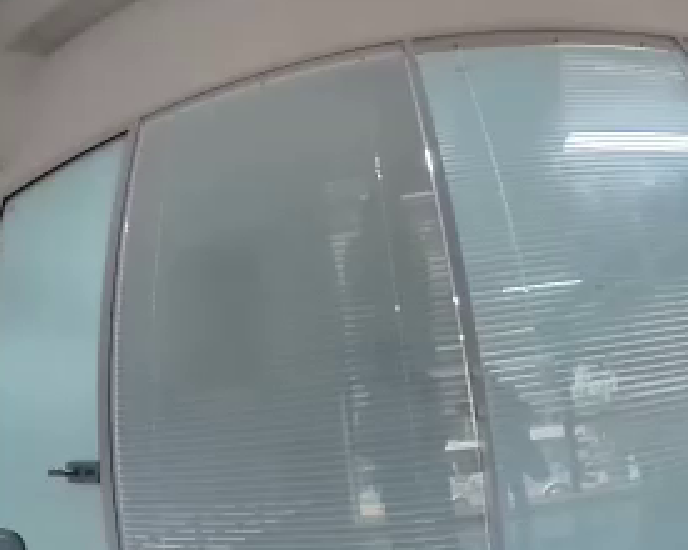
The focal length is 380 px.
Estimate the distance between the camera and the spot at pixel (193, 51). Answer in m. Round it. 1.66 meters
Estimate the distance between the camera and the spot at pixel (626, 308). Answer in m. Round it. 0.96 meters
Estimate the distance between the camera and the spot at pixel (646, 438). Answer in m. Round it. 0.80 meters
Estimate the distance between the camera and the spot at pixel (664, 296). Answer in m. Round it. 0.95 meters
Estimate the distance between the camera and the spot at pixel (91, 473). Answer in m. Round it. 1.11 meters
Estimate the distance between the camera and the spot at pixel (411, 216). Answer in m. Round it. 1.21 meters
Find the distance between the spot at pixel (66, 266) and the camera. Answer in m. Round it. 1.50 meters
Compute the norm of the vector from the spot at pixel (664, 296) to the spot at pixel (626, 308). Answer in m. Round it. 0.15 meters
